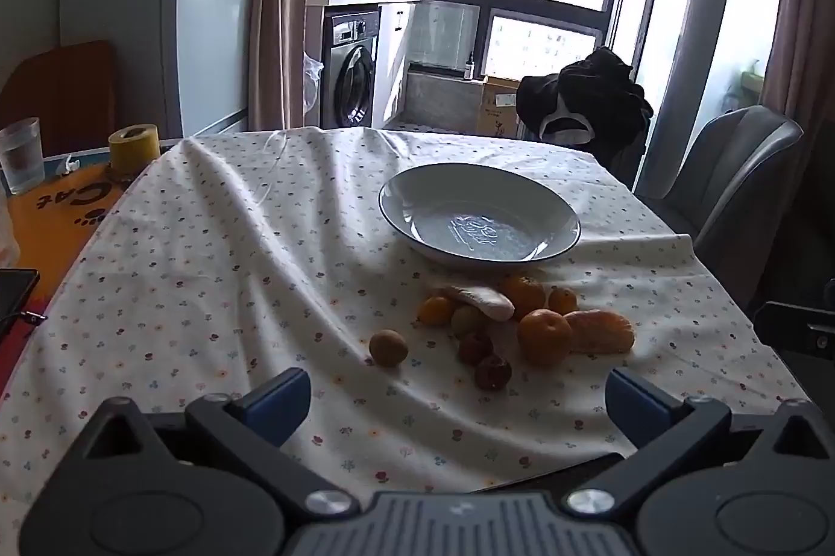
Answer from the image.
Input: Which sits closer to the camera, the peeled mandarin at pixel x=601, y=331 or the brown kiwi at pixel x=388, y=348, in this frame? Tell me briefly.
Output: It's the brown kiwi.
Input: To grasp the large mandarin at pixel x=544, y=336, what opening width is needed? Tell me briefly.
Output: Just about 0.041 m.
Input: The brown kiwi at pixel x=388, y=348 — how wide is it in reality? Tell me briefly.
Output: Around 0.027 m, I'd say.
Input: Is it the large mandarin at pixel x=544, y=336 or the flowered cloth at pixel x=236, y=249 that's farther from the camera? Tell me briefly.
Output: The flowered cloth, it's more distant.
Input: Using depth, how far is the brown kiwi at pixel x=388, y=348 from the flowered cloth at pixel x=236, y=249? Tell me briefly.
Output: Around 0.199 m, point to point.
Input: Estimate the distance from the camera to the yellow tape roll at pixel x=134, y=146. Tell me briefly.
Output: It's about 0.492 m away.
